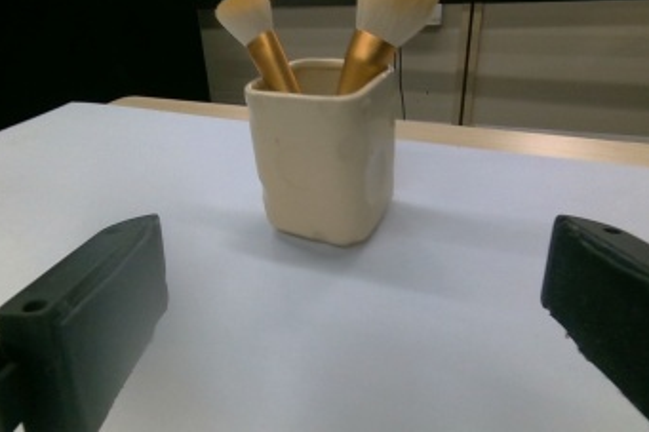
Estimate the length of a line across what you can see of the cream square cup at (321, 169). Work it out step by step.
Physical size: about 13.2 cm
Endpoints: (321, 59), (321, 240)
Size in pixels = 240 - 59 = 181 px
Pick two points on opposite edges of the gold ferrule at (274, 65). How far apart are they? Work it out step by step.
Physical size: about 2.0 cm
Endpoints: (259, 73), (287, 60)
Size in pixels = sqrt((287 - 259)^2 + (73 - 60)^2) = 31 px
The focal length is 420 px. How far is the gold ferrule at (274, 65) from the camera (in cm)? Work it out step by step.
Distance = focal length * physical size / size in pixels = 420 * 2.0 / 31 = 27.1 cm
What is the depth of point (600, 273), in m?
0.075
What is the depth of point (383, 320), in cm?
23.2
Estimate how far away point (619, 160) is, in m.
0.403
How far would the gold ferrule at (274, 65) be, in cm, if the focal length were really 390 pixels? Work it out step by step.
Distance = focal length * physical size / size in pixels = 390 * 2.0 / 31 = 25.2 cm
